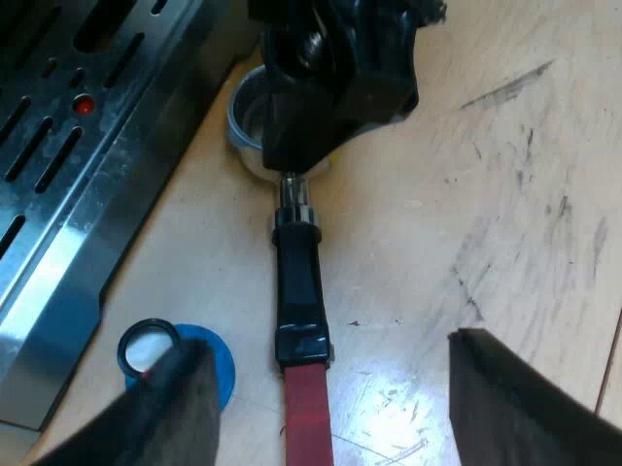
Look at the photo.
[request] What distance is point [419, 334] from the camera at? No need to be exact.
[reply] 0.30 metres
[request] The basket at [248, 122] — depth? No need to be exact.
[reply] 0.32 metres
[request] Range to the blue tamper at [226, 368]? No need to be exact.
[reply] 0.28 metres
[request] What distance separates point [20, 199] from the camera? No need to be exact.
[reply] 0.26 metres
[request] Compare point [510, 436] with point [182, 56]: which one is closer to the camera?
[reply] point [510, 436]
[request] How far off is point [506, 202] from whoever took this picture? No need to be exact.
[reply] 0.33 metres
